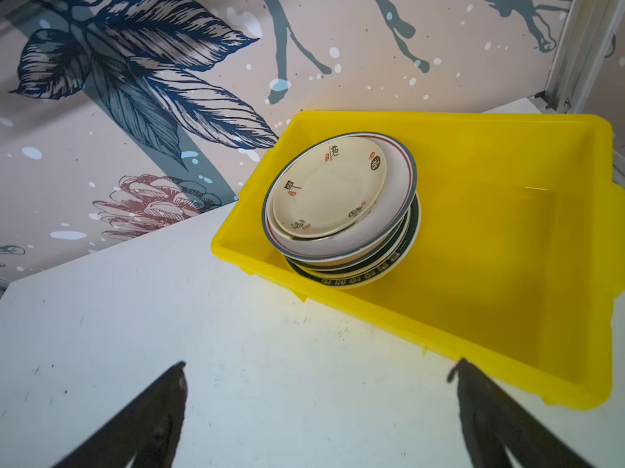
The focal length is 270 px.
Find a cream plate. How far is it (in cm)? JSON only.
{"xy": [328, 189], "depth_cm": 35.6}
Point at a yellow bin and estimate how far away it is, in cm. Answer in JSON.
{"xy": [506, 283], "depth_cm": 29.1}
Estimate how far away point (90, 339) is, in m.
0.453
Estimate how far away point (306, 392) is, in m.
0.305
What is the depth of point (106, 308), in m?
0.480
